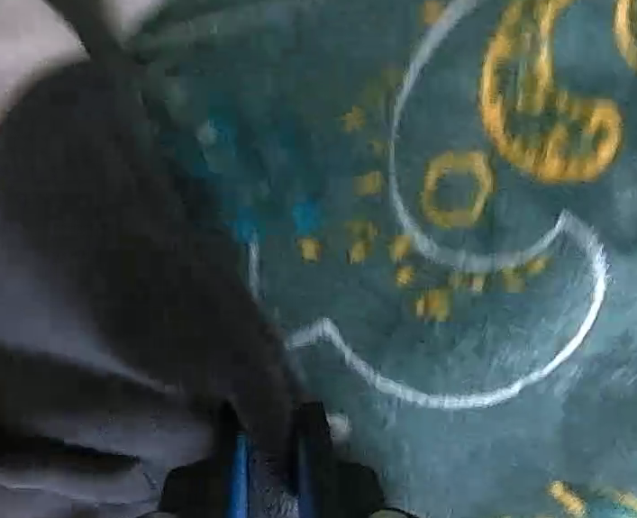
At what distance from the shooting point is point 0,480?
14.6 centimetres

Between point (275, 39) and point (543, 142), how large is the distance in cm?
7.1

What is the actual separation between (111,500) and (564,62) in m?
0.174

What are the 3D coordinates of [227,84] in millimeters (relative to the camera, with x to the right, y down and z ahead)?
(-22, -45, 135)

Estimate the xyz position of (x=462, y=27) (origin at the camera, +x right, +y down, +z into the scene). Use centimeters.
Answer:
(3.6, -5.6, 12.3)

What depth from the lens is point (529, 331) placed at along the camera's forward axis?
139mm

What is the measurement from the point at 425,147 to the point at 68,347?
0.352 feet

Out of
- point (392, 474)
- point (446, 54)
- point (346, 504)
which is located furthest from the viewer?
point (392, 474)

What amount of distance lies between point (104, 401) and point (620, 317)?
0.470 feet

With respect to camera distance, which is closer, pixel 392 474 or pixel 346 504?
pixel 346 504

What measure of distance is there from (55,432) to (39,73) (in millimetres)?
103

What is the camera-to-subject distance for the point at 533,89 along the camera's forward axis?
0.124 meters

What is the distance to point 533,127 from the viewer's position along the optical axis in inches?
4.98

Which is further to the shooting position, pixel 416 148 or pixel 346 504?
pixel 416 148

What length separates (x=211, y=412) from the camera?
133mm

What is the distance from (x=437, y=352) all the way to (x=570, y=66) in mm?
81

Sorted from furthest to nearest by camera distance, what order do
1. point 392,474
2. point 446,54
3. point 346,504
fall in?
point 392,474
point 446,54
point 346,504

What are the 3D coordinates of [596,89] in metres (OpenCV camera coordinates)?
(0.070, -0.042, 0.122)

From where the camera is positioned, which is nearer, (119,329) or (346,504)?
(346,504)

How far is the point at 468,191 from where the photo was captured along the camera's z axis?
0.132 m

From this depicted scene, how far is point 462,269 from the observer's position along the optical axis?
0.137 m

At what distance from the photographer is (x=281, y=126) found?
0.443 ft

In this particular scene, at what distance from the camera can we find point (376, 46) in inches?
5.00
